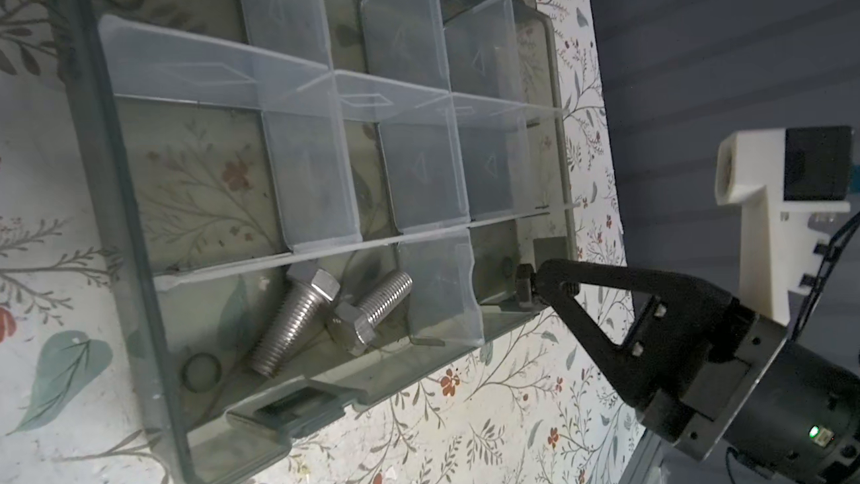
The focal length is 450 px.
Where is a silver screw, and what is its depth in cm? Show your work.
Pixel: (313, 286)
Edges: (250, 361), (322, 269)
Span in the image = √((322 - 250)² + (361 - 269)²) = 117 px
Actual span ≈ 4.8 cm
Distance = focal length × actual span / span in the image = 450 × 4.8 / 117 = 18.5 cm
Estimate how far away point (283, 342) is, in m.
0.20
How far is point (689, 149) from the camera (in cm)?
53.7
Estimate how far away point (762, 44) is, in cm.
46.8
